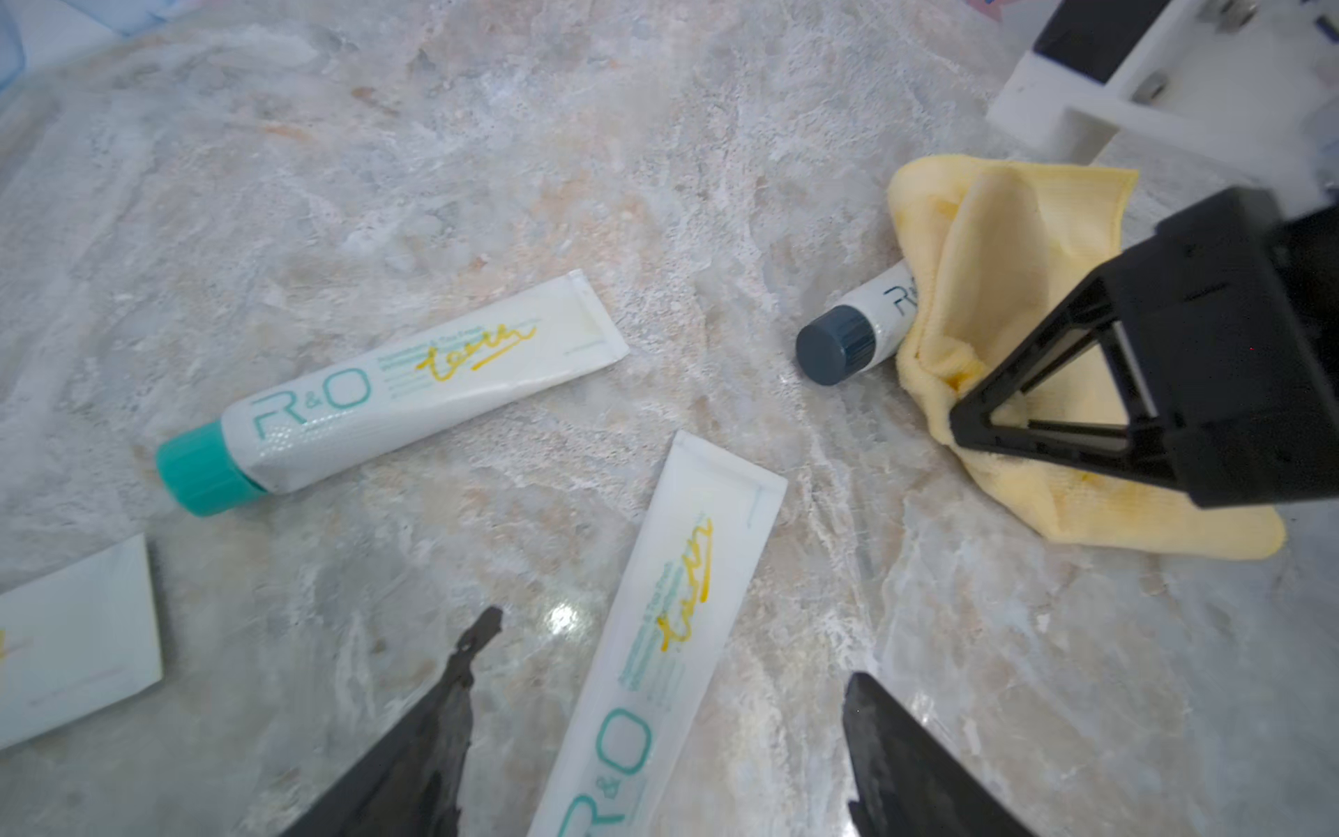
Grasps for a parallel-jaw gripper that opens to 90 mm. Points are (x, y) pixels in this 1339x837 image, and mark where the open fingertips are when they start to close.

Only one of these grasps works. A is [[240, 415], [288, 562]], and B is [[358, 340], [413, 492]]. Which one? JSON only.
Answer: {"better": "B", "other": "off_balance"}

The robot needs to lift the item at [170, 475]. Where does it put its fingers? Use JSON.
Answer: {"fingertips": [[379, 327], [481, 472]]}

